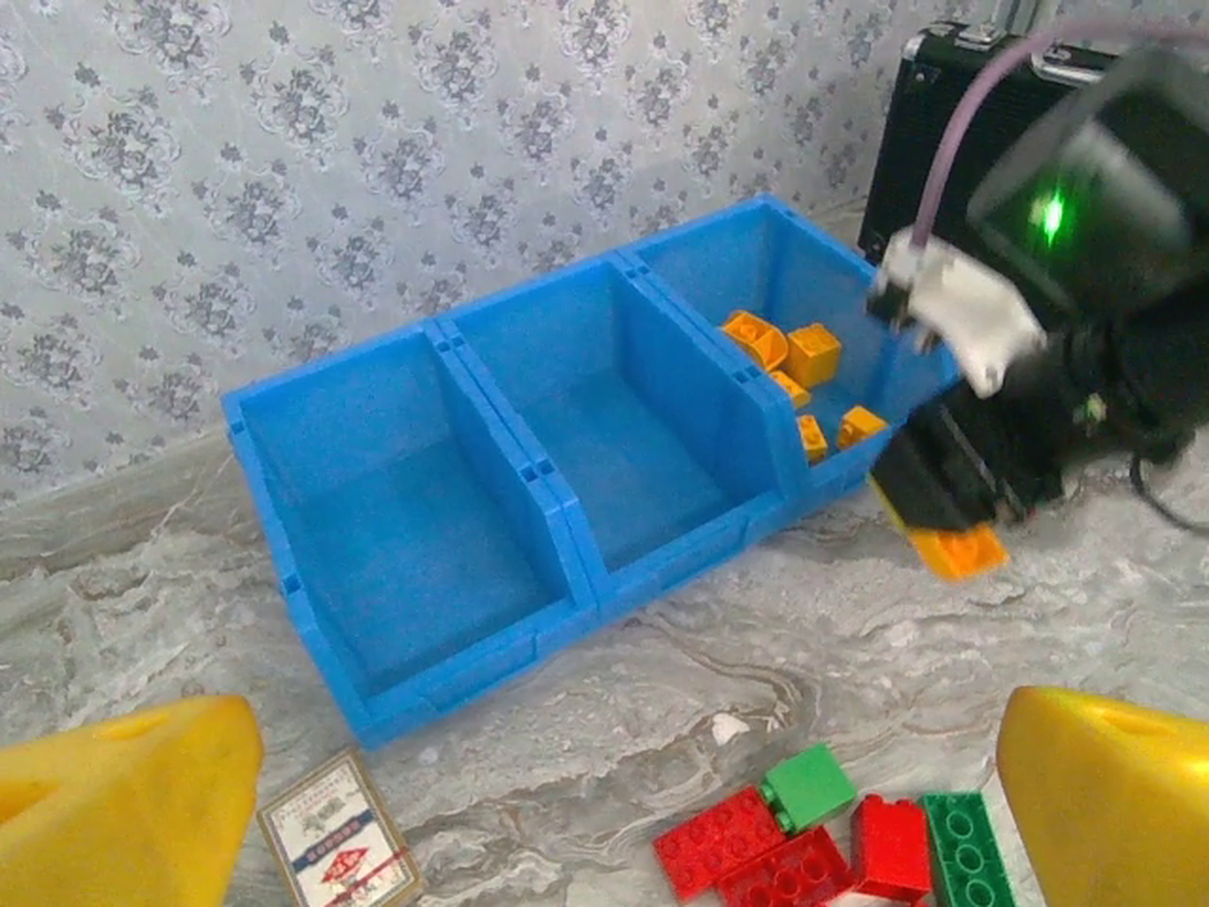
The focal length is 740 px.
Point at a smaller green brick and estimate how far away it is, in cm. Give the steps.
Location: (807, 788)
Edges: (773, 809), (842, 770)
Size in the image = √((842 − 773)² + (809 − 770)²) = 79 px
Real size ≈ 4.3 cm
Distance = focal length × real size / size in the image = 740 × 4.3 / 79 = 40.3 cm
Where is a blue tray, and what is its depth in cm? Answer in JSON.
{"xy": [501, 473], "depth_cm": 48.4}
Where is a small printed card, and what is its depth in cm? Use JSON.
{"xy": [342, 855], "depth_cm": 39.0}
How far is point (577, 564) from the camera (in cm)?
43.1
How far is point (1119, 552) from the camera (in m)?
0.514
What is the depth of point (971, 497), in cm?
33.0
